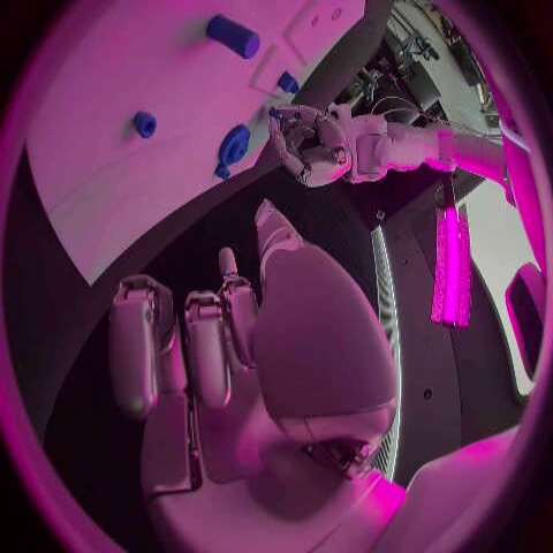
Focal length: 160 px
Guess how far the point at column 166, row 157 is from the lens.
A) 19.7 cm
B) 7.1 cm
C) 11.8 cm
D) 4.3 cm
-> C
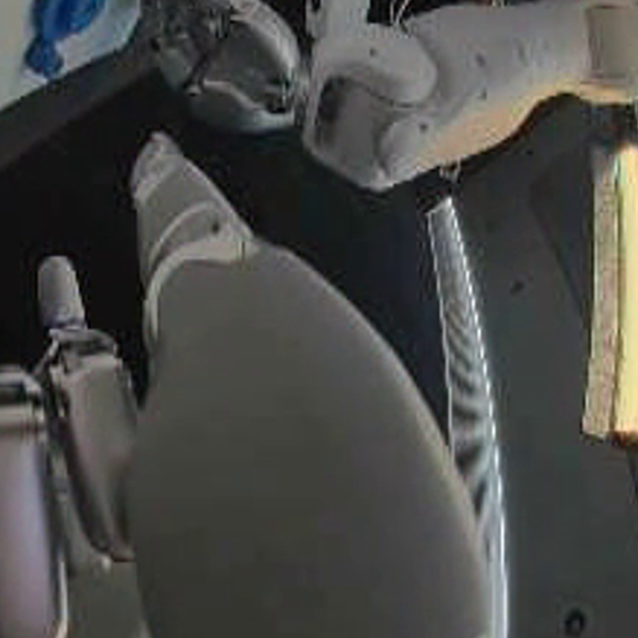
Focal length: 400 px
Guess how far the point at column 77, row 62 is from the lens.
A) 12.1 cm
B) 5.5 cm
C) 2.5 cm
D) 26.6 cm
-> D
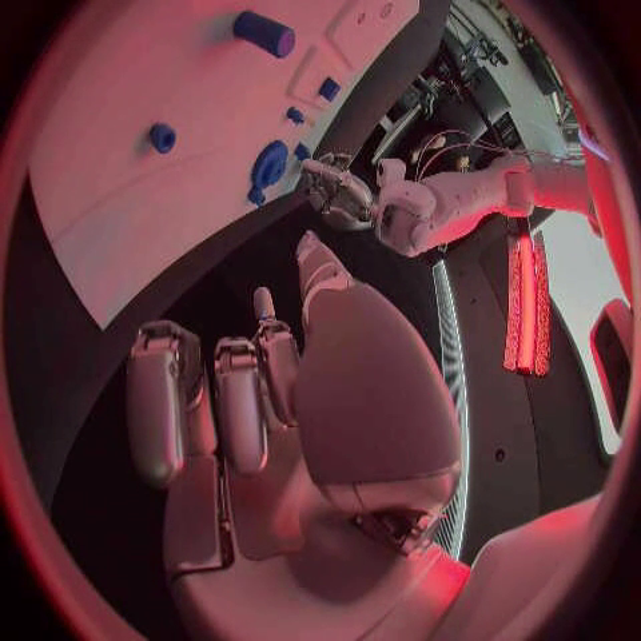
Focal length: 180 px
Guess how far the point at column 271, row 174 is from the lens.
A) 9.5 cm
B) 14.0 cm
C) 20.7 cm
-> C
